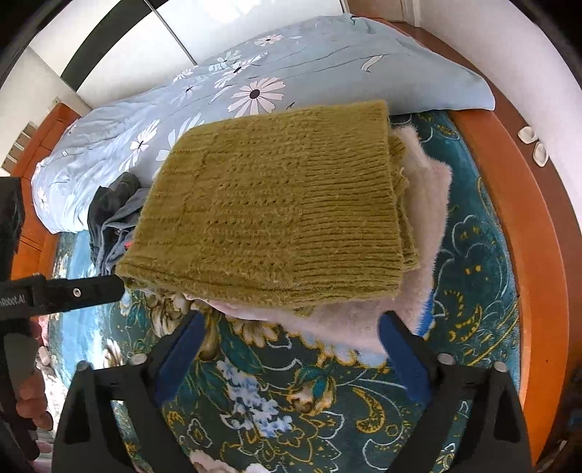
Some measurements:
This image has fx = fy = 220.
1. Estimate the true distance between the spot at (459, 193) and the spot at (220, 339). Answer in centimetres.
40.4 centimetres
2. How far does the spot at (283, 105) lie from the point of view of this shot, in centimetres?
36.0 centimetres
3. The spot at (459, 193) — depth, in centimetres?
24.6 centimetres
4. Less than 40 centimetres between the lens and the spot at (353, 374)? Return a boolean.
true
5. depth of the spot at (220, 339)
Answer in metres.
0.293 metres
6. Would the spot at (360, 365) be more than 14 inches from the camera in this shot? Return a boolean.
false
